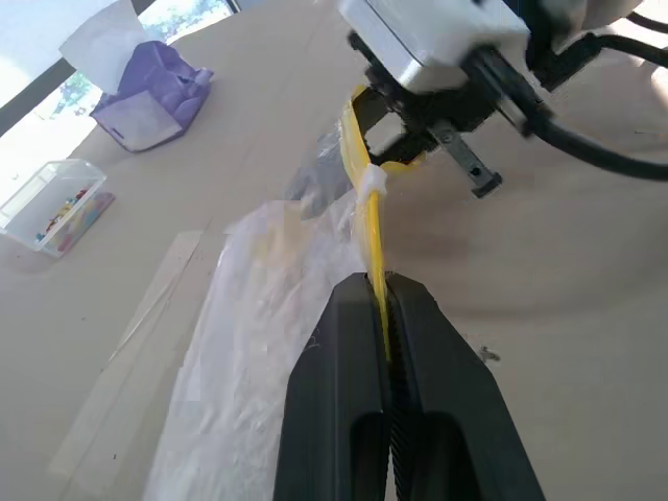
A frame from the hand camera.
The additional distance from the camera to pixel 206,286, beyond pixel 407,55, is 143 millimeters.
